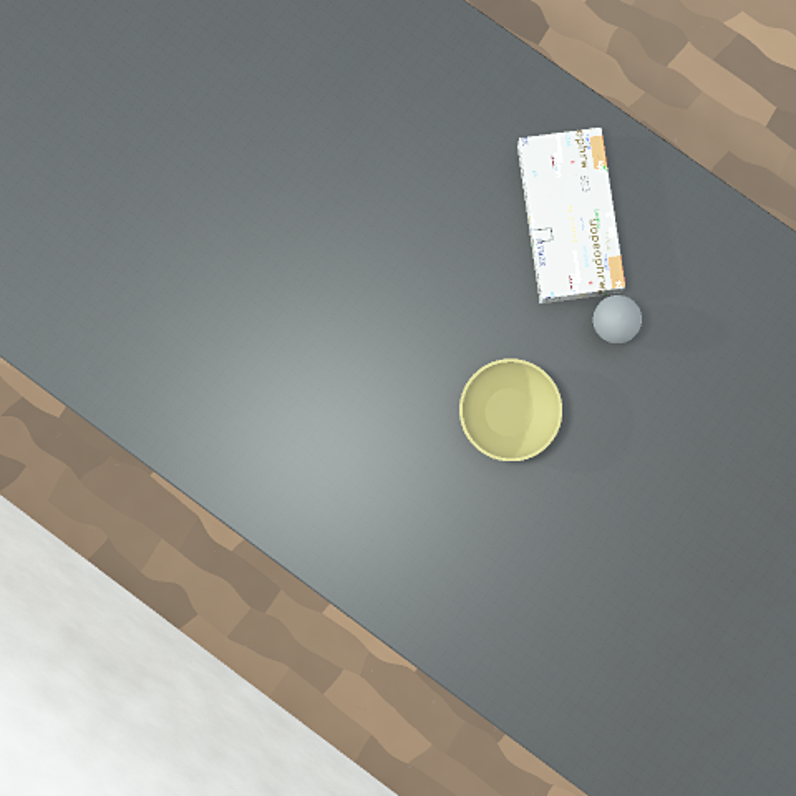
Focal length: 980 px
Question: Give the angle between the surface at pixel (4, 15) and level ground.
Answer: 0 degrees.

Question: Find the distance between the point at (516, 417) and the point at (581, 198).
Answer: 0.205 m.

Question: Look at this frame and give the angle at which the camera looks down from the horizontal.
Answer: 84 degrees.

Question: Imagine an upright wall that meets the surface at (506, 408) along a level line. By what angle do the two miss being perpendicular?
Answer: 0 degrees.

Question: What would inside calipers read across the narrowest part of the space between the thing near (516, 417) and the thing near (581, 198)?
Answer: 0.059 m.

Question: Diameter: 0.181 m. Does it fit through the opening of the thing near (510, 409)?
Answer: Nope.

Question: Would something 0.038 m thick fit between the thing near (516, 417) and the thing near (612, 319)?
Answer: Yep.

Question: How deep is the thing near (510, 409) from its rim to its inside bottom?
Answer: 0.028 m.

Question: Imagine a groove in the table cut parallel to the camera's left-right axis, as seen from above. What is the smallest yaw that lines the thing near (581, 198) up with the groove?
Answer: 83 degrees.

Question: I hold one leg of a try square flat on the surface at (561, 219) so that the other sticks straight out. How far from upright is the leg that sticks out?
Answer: 0 degrees.

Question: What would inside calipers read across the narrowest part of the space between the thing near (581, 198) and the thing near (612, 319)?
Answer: 0.005 m.

